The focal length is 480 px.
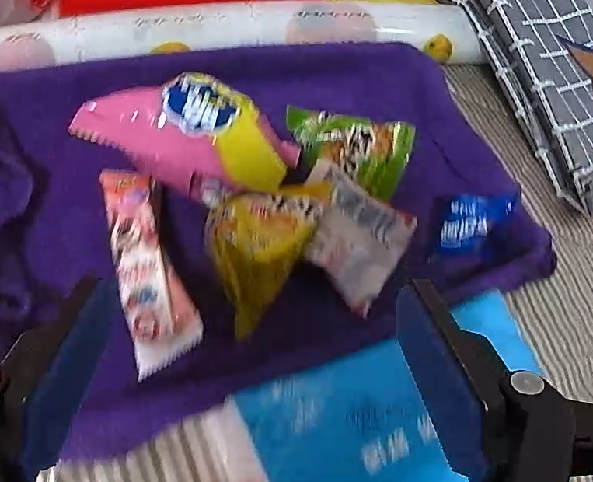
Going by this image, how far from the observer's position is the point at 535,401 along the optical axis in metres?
0.074

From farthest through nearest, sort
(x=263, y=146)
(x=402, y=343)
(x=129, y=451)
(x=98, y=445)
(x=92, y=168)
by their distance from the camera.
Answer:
(x=92, y=168), (x=263, y=146), (x=129, y=451), (x=98, y=445), (x=402, y=343)

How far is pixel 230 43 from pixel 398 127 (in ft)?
0.414

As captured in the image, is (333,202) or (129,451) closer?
(129,451)

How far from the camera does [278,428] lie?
175 mm

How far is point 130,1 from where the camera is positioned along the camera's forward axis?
0.301 m

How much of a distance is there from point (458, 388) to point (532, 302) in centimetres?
28.0

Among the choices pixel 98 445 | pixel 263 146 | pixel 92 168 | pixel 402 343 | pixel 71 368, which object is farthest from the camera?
pixel 92 168

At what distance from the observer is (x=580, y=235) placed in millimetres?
378

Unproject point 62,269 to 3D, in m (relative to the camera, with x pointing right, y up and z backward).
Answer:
(-0.120, -0.018, -0.227)

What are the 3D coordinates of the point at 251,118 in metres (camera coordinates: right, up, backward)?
(-0.022, 0.060, -0.228)

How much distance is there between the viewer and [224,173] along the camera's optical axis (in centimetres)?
22.3

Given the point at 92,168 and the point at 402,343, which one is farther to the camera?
the point at 92,168

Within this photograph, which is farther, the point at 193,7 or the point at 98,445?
the point at 193,7

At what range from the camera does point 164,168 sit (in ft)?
0.728

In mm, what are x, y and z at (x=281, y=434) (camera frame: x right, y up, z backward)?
(-4, -75, -174)

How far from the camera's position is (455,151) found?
1.116 feet

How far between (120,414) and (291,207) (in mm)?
128

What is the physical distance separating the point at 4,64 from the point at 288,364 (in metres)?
0.231

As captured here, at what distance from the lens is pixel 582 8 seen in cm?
49.0

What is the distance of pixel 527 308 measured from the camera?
0.319 m

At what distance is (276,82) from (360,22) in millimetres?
89

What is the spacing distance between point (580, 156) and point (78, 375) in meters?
0.426
